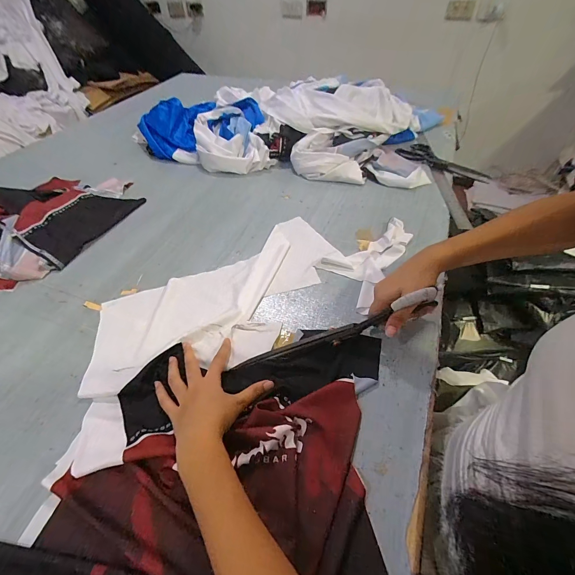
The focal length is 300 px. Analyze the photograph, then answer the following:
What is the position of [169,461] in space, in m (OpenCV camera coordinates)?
(-0.128, 0.189, 0.327)

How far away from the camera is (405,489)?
1.025 ft

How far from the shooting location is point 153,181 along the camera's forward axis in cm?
78.1

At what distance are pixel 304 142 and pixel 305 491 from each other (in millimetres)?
750

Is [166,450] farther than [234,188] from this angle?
No

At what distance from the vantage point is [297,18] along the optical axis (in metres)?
1.89

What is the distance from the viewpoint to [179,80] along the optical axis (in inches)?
52.33

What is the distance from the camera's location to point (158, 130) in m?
0.88

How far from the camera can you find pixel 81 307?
50.2 cm

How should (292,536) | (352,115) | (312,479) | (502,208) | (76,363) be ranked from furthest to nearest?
(502,208) → (352,115) → (76,363) → (312,479) → (292,536)

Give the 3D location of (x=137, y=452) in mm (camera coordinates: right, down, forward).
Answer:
(-164, 181, 330)

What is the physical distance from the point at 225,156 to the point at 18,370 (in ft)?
2.01

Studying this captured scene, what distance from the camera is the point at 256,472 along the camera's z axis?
327 millimetres

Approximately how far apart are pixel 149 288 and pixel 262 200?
0.31 metres

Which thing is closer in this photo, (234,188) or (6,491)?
(6,491)

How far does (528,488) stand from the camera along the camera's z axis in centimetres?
20.1

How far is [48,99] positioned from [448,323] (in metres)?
2.25

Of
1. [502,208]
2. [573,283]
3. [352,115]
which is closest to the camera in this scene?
[352,115]

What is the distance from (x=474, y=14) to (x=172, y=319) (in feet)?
5.45

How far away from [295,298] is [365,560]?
32.5cm

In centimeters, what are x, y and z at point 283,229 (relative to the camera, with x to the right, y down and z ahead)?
(-0.8, -11.7, 60.9)

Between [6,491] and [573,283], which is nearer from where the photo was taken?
[6,491]

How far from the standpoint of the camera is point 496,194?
5.540 ft
